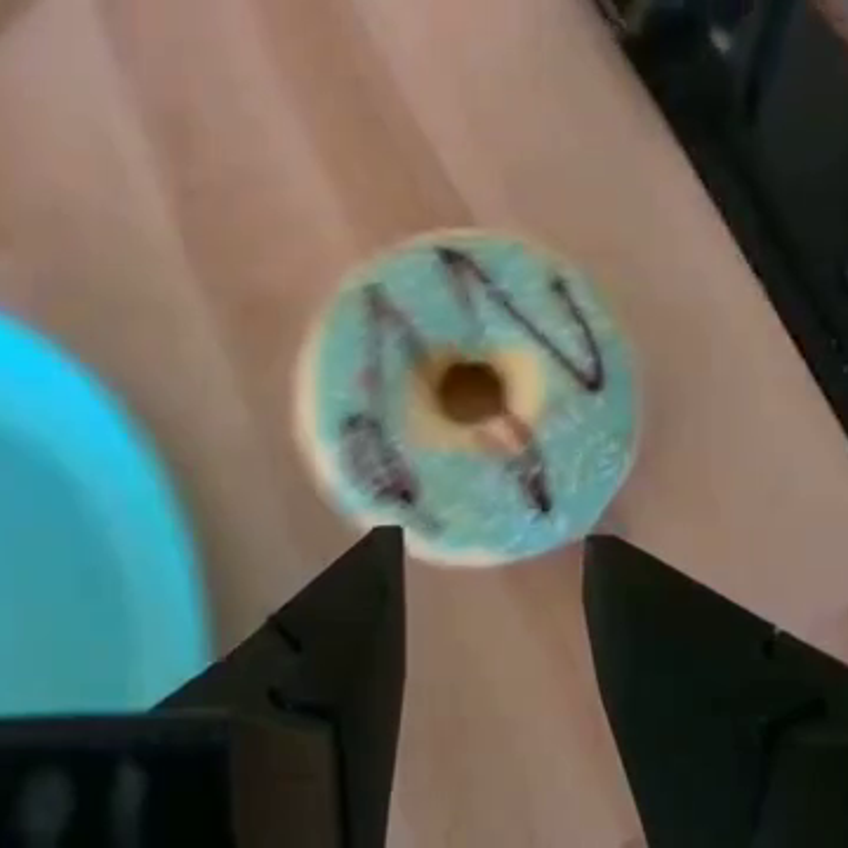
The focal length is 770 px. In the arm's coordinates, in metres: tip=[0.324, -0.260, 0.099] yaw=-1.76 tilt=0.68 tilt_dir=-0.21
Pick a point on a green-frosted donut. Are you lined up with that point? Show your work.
Green-frosted donut: at (465, 399)
Spot straight below the gripper: (469, 624)
Offset right in the image ≈ -0.001 m
Offset up in the image ≈ 0.055 m
Image right, in the arm's axes = (cos(yaw), sin(yaw)) = (cos(-1.76), sin(-1.76)) = (-0.188, -0.982)
Image up, in the arm's axes = (-sin(yaw), cos(yaw)) = (0.982, -0.188)
Move = offset right * image right + offset up * image up = -0.001 * (-0.188, -0.982) + 0.055 * (0.982, -0.188) = (0.054, -0.009) m
Goal = tip + move = (0.324, -0.260) + (0.054, -0.009) = (0.378, -0.269) m
Length of the move = sqrt(0.054^2 + (-0.009)^2) = 0.055 m
Lined up (within 0.02 m)? 0.055 >= 0.02, so no
